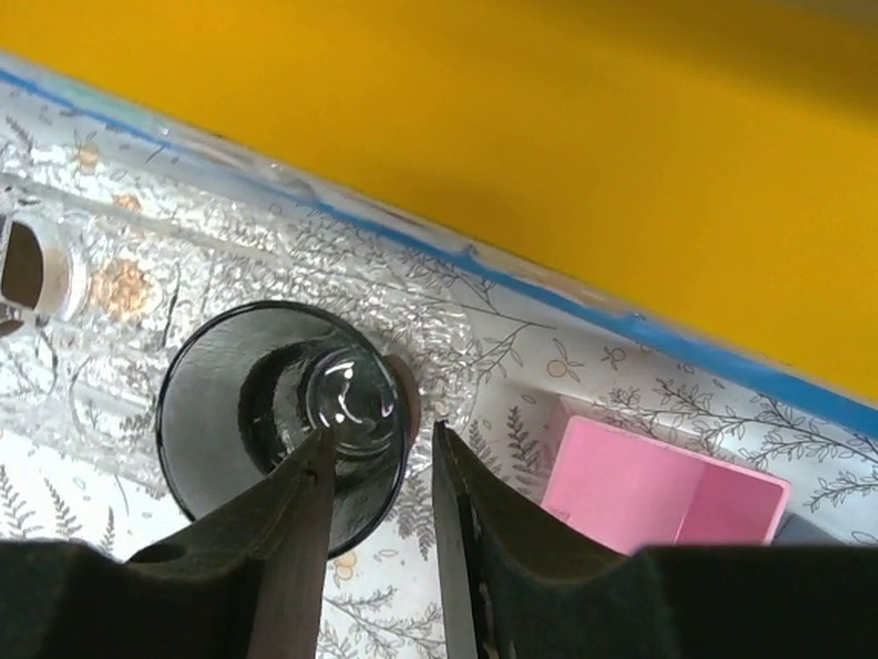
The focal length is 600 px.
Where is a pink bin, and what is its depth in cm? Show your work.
Pixel: (627, 489)
Endpoints: (553, 469), (771, 537)
Size in pixels = sqrt((771 - 553)^2 + (537 - 469)^2) = 228 px
True size ≈ 9.5 cm
Depth = focal length * true size / size in pixels = 600 * 9.5 / 228 = 25.0 cm
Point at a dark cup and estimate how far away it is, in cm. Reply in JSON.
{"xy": [270, 371], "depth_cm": 24.2}
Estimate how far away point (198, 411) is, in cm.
20.8
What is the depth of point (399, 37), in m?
0.142
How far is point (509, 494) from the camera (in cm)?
9.9
